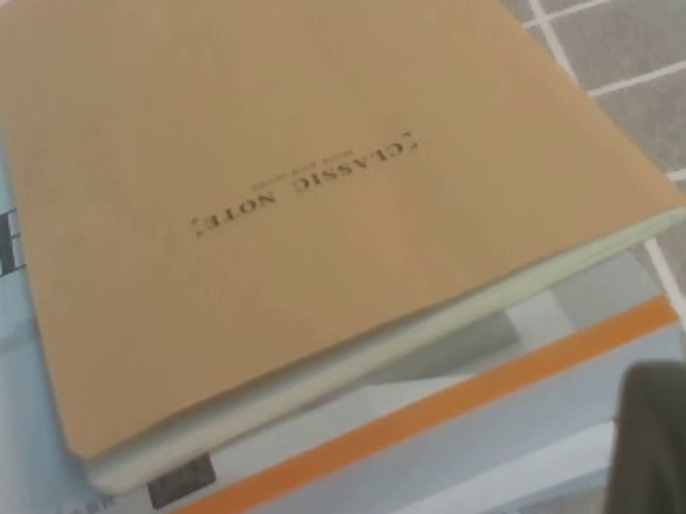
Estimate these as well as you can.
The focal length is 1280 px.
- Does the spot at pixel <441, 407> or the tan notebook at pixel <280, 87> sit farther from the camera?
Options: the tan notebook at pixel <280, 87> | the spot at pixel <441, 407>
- the tan notebook at pixel <280, 87>
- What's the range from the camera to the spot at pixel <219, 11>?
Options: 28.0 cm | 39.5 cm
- 39.5 cm
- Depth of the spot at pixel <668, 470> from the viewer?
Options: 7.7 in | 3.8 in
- 3.8 in
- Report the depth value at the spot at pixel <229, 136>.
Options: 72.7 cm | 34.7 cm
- 34.7 cm
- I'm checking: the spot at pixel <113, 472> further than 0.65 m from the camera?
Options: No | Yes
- No
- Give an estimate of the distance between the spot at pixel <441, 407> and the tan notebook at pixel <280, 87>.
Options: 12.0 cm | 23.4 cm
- 12.0 cm
